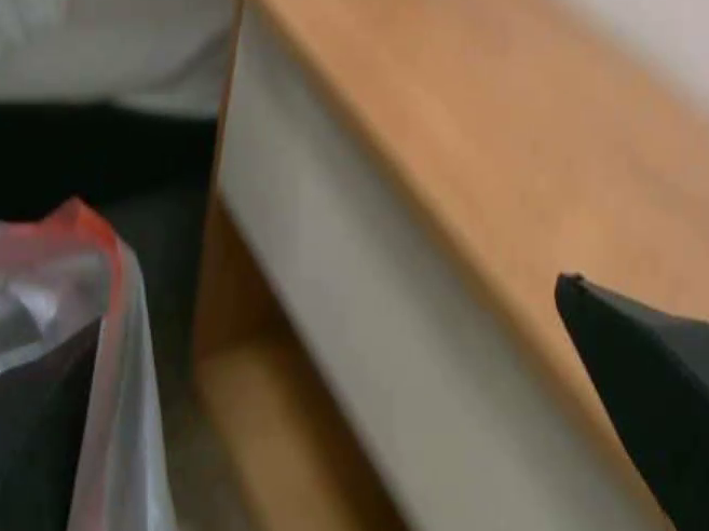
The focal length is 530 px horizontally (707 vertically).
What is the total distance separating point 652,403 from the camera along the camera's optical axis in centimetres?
9.6

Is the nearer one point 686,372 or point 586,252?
point 686,372

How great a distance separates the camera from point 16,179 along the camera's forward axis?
417 millimetres

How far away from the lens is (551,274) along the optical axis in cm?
25.9

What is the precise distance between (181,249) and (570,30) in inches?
19.53

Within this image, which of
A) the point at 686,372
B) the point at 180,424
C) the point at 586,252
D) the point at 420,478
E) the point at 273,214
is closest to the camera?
the point at 686,372

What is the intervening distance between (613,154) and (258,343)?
42.8 centimetres

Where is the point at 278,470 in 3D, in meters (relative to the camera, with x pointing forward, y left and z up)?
(0.570, 0.083, -0.166)

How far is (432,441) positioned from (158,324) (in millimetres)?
489

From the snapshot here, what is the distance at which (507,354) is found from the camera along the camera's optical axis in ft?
0.863

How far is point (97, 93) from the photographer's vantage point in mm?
411

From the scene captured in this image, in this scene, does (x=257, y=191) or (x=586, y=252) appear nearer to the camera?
(x=586, y=252)

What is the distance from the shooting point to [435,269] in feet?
0.939

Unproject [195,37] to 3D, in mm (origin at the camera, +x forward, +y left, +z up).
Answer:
(450, 140, 151)

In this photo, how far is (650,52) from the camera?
0.498 metres

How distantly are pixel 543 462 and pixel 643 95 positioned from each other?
0.953ft

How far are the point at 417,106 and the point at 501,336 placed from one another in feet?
0.369

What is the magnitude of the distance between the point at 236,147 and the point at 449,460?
0.242 metres

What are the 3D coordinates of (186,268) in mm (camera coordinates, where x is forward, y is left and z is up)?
(717, 236, -3)

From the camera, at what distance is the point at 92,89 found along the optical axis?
404 millimetres

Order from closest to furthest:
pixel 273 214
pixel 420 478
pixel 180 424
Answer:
pixel 420 478, pixel 273 214, pixel 180 424

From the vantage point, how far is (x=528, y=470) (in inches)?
10.66

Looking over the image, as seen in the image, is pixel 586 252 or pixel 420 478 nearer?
pixel 586 252
